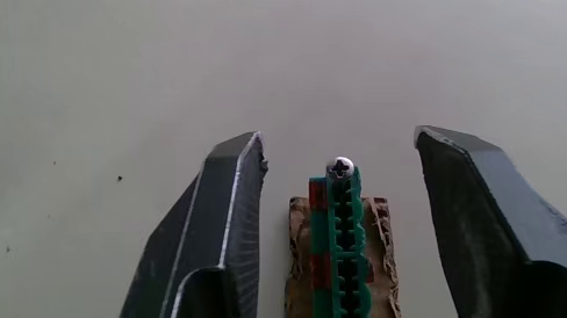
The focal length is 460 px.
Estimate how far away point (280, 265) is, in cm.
12.3
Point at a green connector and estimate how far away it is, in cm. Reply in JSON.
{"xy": [341, 266], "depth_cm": 10.5}
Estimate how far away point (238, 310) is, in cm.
6.4
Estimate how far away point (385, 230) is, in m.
0.119
